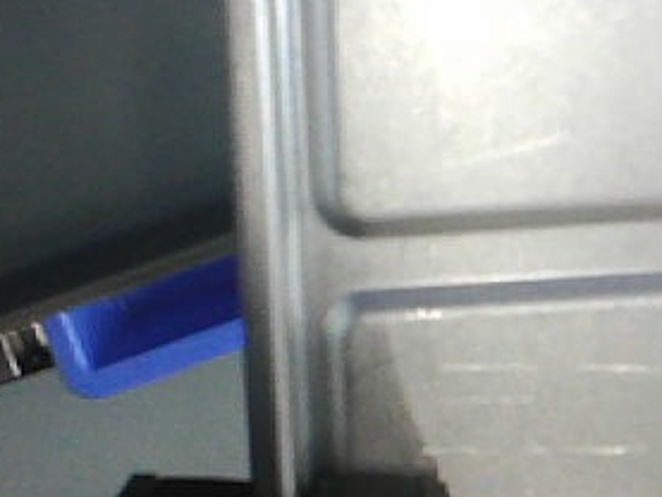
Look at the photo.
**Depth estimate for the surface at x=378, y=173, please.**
It's about 0.115 meters away.

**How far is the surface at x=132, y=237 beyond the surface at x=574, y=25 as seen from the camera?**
0.168 meters, approximately.

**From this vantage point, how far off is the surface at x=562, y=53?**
It's about 0.114 meters away.

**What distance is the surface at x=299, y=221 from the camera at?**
About 0.113 meters from the camera.

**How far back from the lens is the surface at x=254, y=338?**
It's roughly 0.112 meters from the lens.

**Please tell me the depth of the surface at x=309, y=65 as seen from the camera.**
The depth is 0.110 meters.

